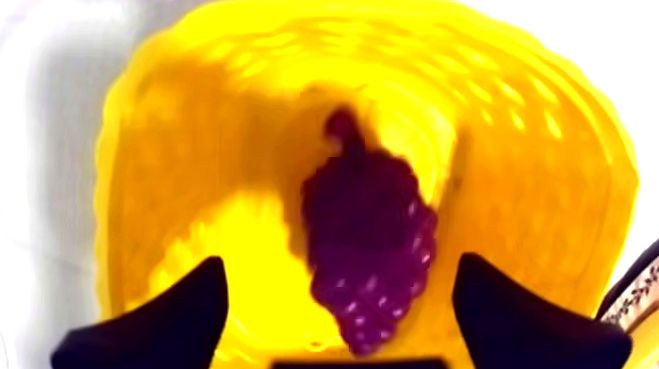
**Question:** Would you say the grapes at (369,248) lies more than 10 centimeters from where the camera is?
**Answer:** Yes.

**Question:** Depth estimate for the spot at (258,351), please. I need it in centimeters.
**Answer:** 25.0 centimeters.

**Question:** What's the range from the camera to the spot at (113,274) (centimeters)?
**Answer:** 12.3 centimeters.

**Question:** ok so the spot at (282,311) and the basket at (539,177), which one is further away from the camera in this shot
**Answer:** The spot at (282,311).

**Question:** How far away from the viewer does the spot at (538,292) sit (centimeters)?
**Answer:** 15.7 centimeters.

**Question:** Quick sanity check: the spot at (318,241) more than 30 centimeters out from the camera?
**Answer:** No.

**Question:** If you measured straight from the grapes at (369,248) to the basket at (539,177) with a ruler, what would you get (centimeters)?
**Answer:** 8.8 centimeters.

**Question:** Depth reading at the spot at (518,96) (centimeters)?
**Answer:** 15.1 centimeters.

